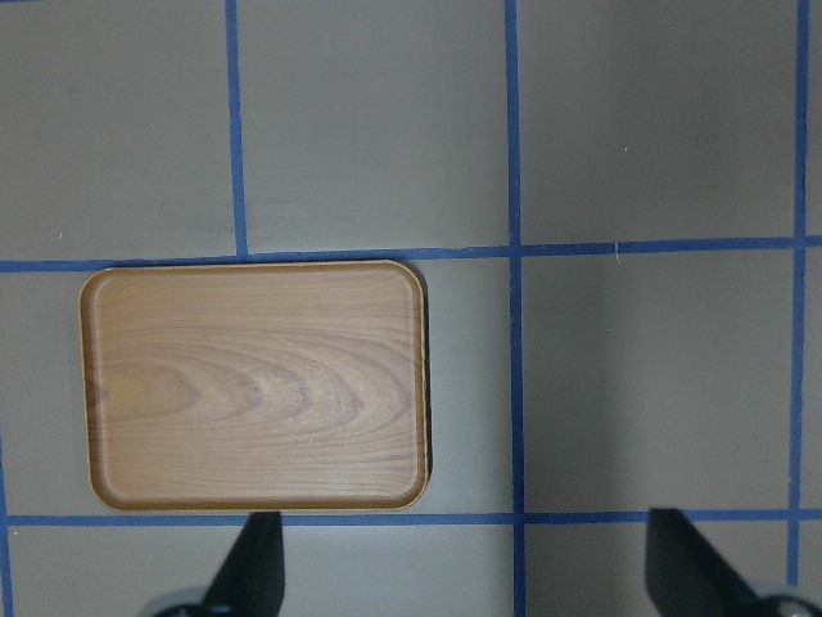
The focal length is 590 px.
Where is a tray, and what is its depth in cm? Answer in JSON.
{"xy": [258, 387], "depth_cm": 53.7}
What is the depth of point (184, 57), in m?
0.523
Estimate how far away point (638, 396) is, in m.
0.523
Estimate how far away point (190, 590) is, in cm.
55.5
